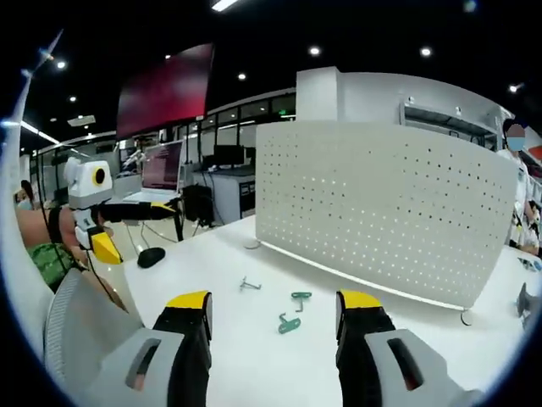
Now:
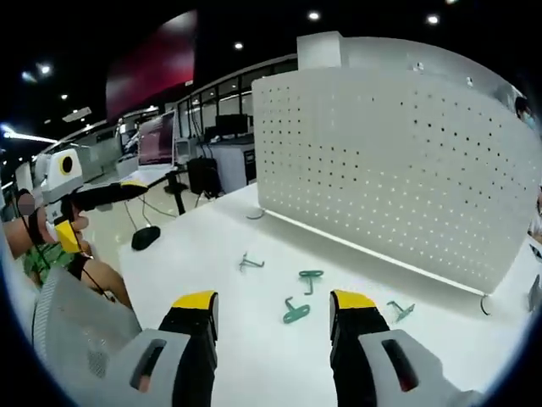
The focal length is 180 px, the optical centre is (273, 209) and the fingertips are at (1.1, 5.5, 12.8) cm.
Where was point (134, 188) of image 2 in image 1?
[161, 210]
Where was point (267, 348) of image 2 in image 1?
[264, 353]
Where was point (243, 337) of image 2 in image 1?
[241, 346]
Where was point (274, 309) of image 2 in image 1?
[269, 323]
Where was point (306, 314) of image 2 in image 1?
[297, 327]
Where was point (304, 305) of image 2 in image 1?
[296, 319]
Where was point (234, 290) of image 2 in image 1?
[233, 306]
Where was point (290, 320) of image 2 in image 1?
[284, 330]
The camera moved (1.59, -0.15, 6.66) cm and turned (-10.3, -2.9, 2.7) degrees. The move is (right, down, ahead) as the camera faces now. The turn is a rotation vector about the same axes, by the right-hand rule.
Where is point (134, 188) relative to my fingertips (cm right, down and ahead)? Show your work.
Same point in image 1: (161, 210)
Lens distortion: too large to triangulate
Estimated depth ≈ 20.7 cm
Right of the camera ≈ -20.9 cm
Down from the camera ≈ -3.2 cm
Offset = (right, down, depth) - fingertips = (-20.9, -3.2, 20.7) - (1.1, 5.5, 12.8) = (-22.0, -8.7, 7.9) cm
Would closing now pinch that exact spot? no
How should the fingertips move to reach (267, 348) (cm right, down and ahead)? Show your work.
Same point in image 1: (264, 353)
Lens distortion: too large to triangulate
Estimated depth ≈ 19.2 cm
Right of the camera ≈ -0.9 cm
Down from the camera ≈ 18.9 cm
Offset = (right, down, depth) - fingertips = (-0.9, 18.9, 19.2) - (1.1, 5.5, 12.8) = (-2.0, 13.4, 6.4) cm
Would closing now pinch that exact spot? no
